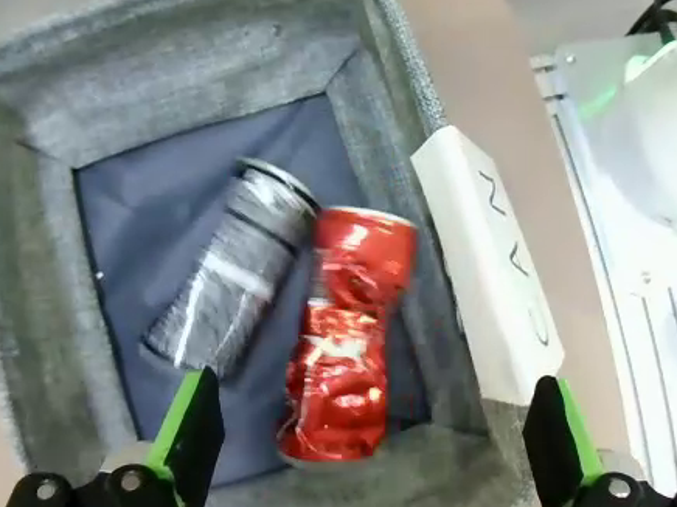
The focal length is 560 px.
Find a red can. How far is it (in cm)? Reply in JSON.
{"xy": [337, 369], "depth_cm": 25.6}
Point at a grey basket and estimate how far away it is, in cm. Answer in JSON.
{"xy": [216, 44], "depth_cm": 29.8}
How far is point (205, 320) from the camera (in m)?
0.26
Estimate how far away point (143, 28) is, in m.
0.27
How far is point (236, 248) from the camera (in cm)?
26.2
